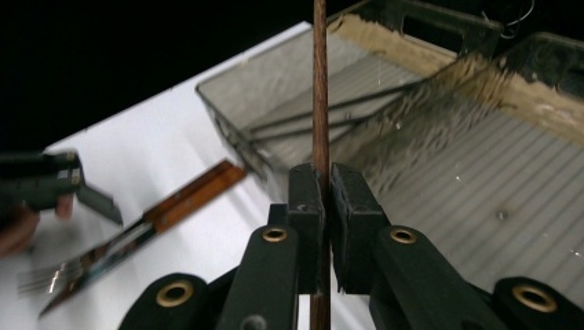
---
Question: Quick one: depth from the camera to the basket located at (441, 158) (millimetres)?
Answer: 280

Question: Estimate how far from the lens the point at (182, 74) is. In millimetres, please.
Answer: 695

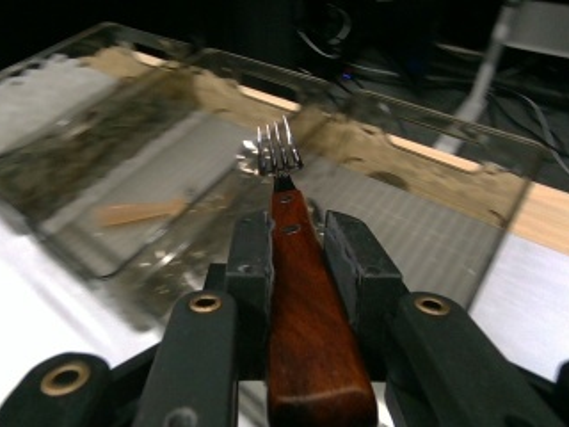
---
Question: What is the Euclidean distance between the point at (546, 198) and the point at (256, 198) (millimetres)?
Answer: 253

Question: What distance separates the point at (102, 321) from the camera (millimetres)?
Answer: 287

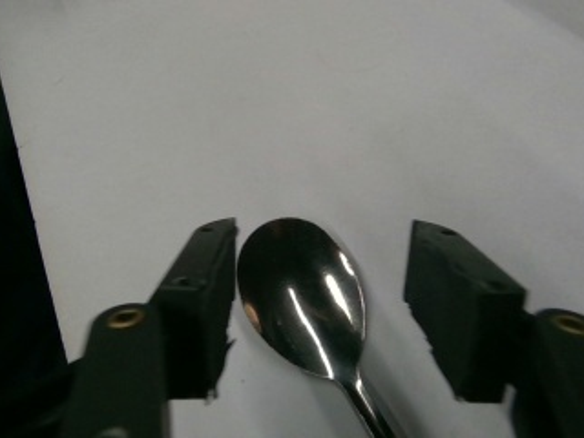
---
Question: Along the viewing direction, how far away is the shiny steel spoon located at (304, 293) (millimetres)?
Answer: 108

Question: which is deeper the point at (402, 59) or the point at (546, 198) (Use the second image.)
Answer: point at (402, 59)

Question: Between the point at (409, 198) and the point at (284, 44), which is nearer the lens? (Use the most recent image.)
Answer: point at (409, 198)

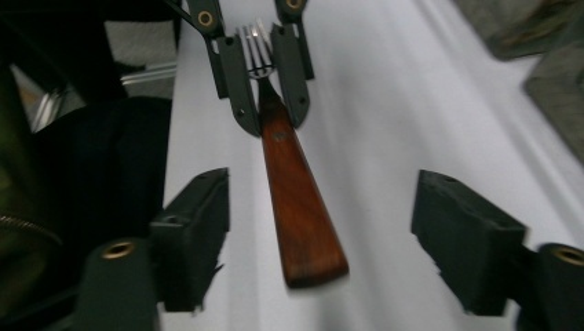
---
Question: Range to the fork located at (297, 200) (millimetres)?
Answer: 91

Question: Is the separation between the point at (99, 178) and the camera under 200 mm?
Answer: No.

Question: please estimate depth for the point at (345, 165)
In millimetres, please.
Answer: 200

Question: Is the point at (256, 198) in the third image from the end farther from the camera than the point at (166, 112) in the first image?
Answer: No.

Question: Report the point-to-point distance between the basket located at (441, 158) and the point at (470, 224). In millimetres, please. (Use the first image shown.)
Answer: 70

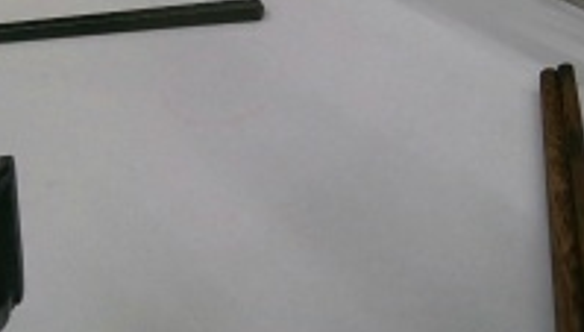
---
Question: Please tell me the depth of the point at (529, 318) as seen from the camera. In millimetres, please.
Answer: 145

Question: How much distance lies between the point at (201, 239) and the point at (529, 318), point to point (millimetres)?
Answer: 79

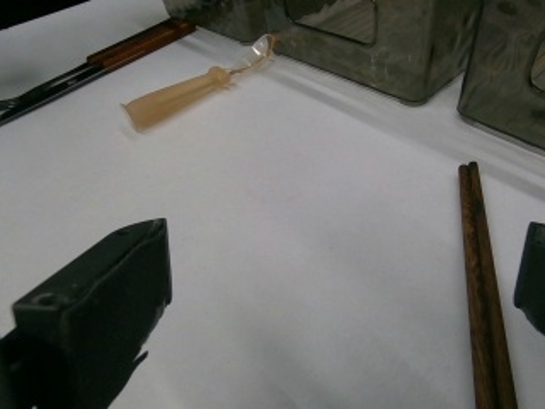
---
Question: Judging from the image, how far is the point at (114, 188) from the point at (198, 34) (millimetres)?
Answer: 211

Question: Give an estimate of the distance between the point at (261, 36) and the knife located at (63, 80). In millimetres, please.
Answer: 175

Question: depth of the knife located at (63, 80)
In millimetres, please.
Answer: 335

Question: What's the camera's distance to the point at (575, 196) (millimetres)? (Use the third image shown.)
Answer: 132

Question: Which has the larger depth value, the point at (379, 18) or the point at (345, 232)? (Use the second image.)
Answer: point at (379, 18)

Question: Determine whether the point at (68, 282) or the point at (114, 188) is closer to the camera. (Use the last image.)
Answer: point at (68, 282)

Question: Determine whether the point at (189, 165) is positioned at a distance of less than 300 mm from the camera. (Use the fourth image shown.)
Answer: Yes.

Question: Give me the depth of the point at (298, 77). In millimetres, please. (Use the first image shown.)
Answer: 362

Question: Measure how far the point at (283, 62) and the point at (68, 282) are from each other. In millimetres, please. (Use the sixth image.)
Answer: 269

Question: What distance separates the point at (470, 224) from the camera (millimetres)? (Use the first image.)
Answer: 234

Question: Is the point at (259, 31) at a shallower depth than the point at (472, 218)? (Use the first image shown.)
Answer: No.

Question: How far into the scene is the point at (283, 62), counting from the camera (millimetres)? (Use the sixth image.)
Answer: 297

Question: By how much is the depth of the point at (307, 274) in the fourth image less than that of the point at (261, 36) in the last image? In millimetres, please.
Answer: 257

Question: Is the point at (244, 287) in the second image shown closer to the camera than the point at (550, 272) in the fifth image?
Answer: Yes.

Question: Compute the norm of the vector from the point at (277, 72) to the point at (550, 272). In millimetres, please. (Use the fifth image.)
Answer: 96

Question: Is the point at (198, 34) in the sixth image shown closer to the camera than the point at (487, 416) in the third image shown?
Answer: No.

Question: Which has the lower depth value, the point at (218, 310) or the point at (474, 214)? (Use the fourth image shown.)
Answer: point at (474, 214)

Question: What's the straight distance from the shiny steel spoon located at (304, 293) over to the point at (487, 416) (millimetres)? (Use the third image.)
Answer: 56

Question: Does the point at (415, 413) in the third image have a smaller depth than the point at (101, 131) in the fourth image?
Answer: Yes.

